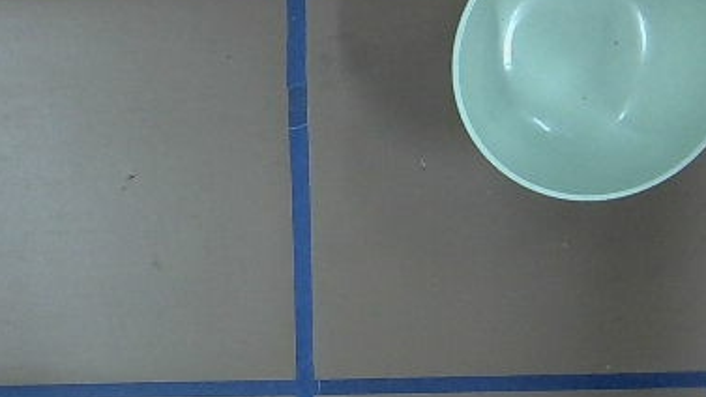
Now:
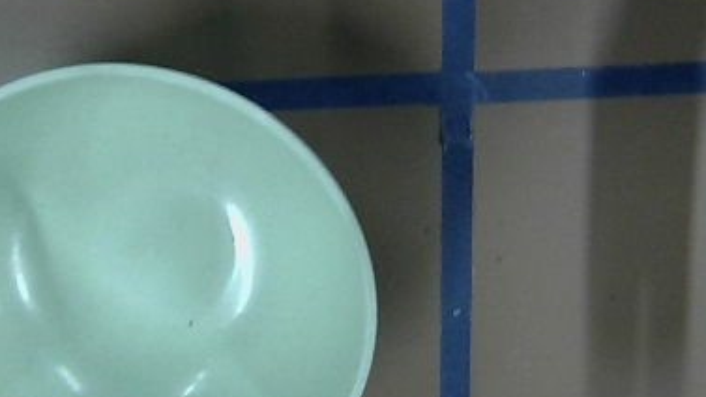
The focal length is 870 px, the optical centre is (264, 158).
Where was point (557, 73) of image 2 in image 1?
out of view
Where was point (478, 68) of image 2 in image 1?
out of view
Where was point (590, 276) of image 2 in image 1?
out of view
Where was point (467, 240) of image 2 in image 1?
out of view
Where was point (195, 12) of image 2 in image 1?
out of view
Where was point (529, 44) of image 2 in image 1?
out of view
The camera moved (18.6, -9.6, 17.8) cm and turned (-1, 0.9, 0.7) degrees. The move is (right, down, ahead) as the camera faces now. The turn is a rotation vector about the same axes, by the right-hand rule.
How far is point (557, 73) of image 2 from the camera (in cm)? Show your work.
Same point in image 1: out of view, so can't triangulate
Depth ~ 26.8 cm
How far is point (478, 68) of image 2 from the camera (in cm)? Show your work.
Same point in image 1: out of view, so can't triangulate
Depth ~ 26.8 cm
